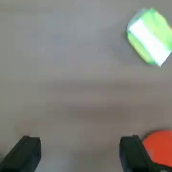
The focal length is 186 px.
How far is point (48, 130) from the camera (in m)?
0.587
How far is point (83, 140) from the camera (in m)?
0.597
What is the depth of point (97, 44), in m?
0.552
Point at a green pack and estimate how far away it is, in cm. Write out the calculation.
Location: (152, 36)
Edges: (133, 17), (169, 54)
Apparent span = √((169 − 133)² + (54 − 17)²) = 52 px
Physical span ≈ 14.6 cm
Depth = focal length × physical span / apparent span = 186 × 14.6 / 52 = 52.2 cm
